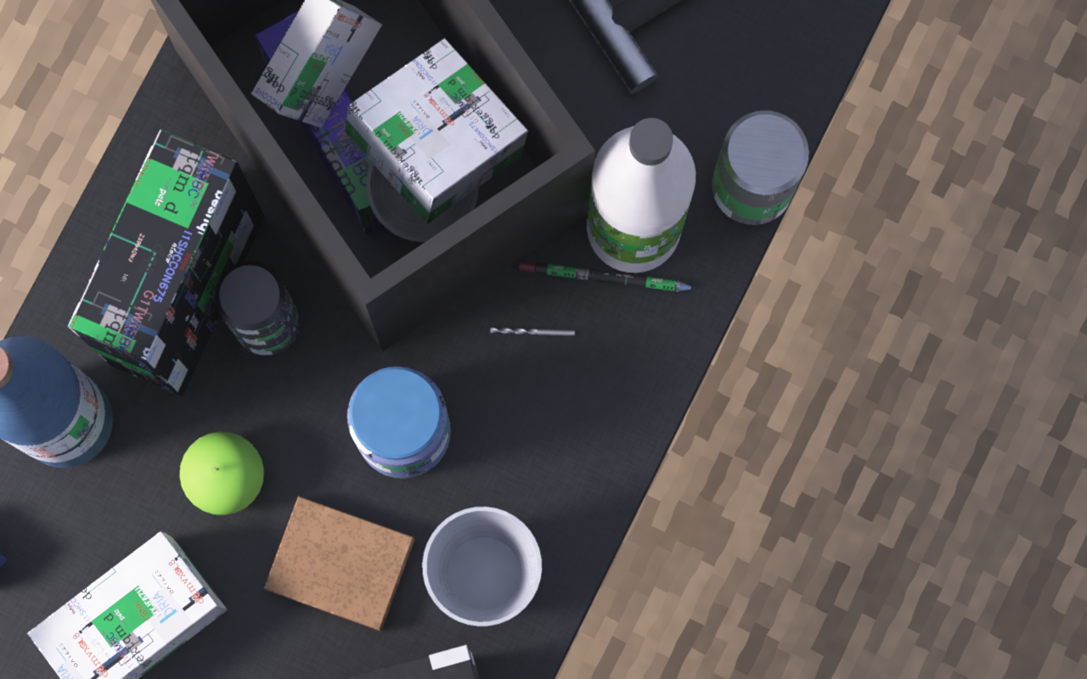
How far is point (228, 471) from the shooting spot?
6.499ft

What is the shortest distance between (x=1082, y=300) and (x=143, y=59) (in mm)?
1107

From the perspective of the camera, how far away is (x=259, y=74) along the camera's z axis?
2088mm

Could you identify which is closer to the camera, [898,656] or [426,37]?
[426,37]

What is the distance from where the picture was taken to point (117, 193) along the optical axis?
207.5cm

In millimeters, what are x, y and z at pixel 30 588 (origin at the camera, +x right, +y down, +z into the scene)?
(-404, 196, 2025)

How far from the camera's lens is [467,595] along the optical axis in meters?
2.022

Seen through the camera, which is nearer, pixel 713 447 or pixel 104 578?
pixel 104 578

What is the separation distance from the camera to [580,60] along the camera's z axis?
2.095 metres

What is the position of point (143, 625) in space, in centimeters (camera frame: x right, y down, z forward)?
(-30.4, 21.7, 195.4)

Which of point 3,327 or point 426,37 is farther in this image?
point 3,327

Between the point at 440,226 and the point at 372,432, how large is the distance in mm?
172

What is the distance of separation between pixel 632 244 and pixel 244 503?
1.193 feet

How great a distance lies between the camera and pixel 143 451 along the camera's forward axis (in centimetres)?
204.2

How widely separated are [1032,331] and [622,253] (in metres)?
1.038

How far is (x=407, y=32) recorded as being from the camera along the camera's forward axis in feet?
6.872

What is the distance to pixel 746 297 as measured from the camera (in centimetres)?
291.2

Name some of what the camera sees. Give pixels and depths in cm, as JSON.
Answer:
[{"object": "box", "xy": [436, 131], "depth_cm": 190.9}]
